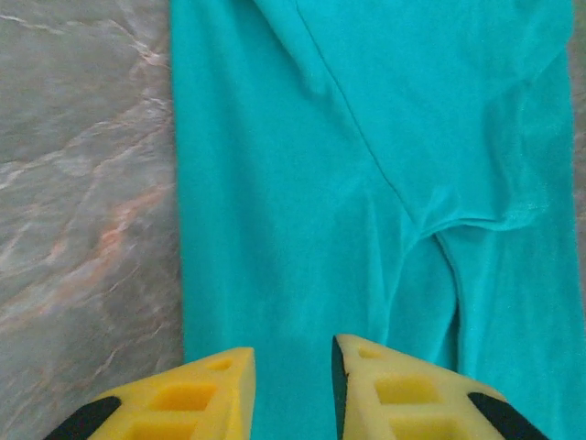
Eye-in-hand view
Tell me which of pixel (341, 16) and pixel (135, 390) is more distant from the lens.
pixel (341, 16)
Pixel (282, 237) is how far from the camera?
about 13.9 cm
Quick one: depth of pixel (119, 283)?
about 12.3 cm
